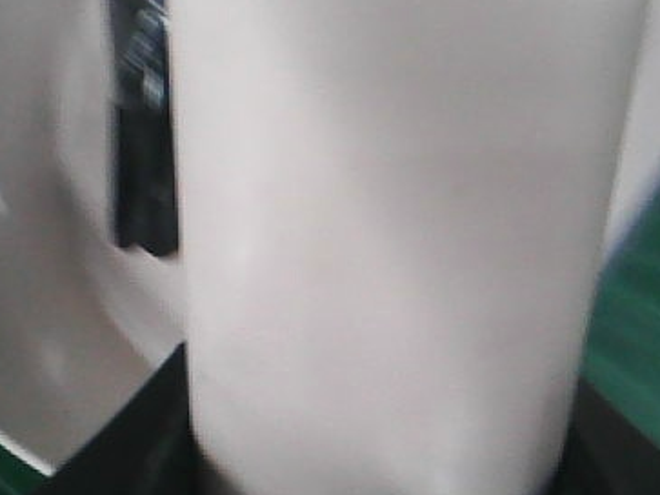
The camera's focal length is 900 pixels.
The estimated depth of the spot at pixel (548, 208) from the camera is 8.6 cm.
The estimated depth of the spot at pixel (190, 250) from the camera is 10.0 cm.
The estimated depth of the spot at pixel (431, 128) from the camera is 7.9 cm.
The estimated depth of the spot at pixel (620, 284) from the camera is 22.3 cm.
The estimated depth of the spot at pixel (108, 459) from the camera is 9.1 cm.
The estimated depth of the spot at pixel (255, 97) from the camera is 8.3 cm.
